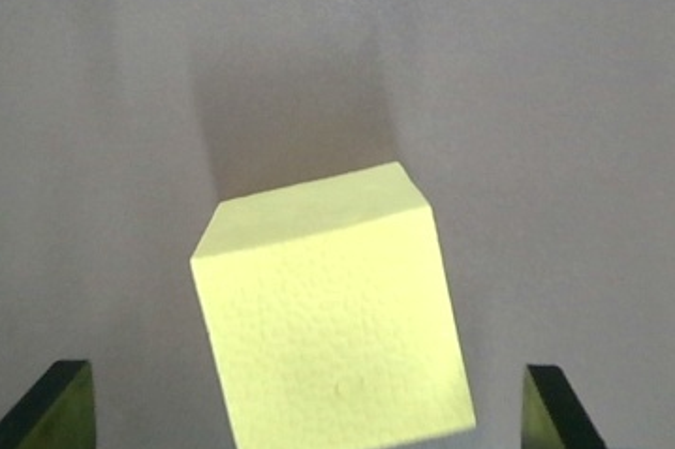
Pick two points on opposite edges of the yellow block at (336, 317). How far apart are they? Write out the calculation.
Real span ≈ 5.9 cm
Opposite edges: (213, 347), (447, 291)
Span in pixels = sqrt((447 - 213)^2 + (347 - 291)^2) = 241 px
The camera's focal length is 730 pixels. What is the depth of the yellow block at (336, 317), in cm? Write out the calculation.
Depth = focal length * real span / span in pixels = 730 * 5.9 / 241 = 17.9 cm
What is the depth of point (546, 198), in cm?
24.5
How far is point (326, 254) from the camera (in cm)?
17.8
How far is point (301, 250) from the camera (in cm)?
17.8
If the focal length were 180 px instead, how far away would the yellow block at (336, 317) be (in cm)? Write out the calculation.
Depth = focal length * real span / span in pixels = 180 * 5.9 / 241 = 4.4 cm
